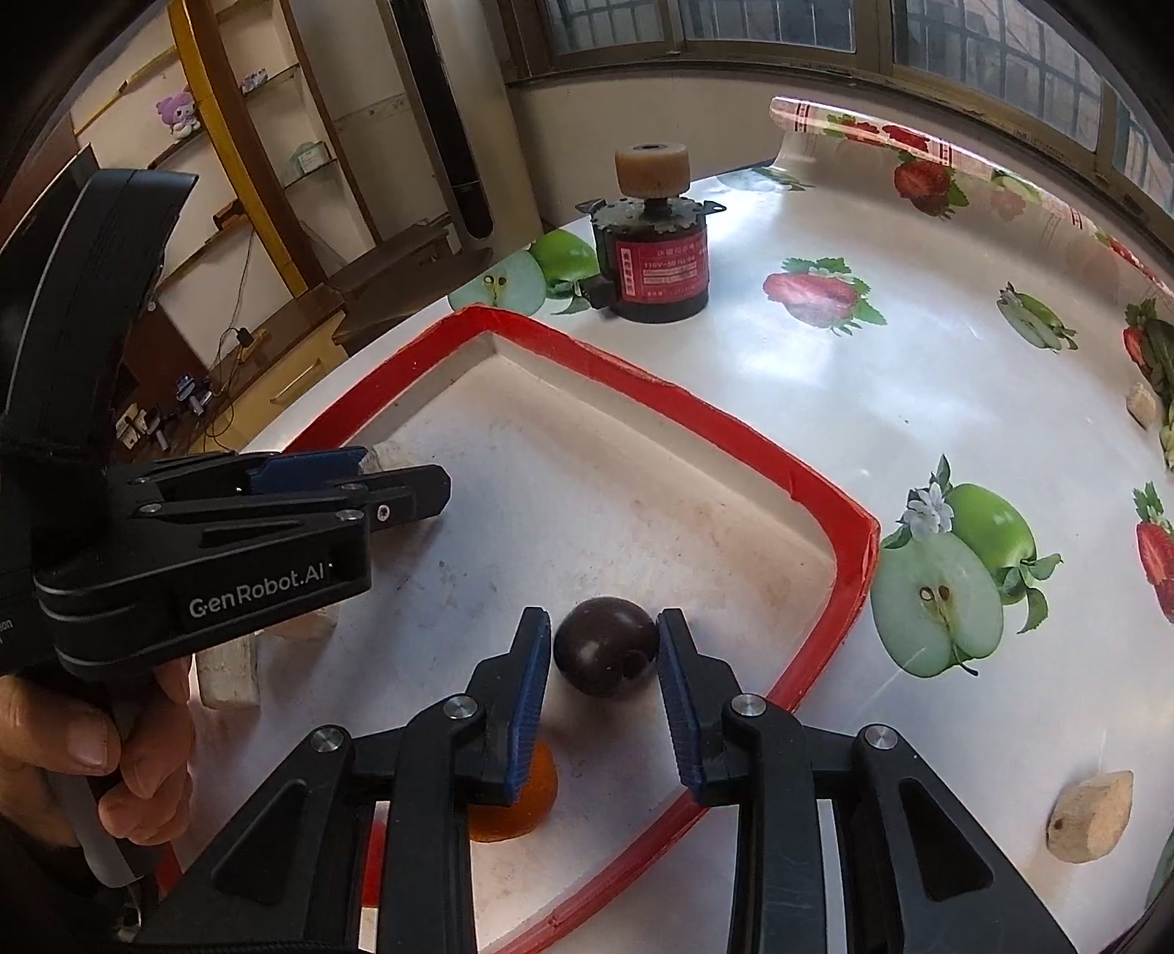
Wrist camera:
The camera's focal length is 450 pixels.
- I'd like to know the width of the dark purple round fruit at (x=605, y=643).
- Around 0.028 metres.
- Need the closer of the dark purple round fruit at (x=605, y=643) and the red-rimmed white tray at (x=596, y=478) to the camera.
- The dark purple round fruit.
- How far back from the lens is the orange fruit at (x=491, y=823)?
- Around 0.088 metres.
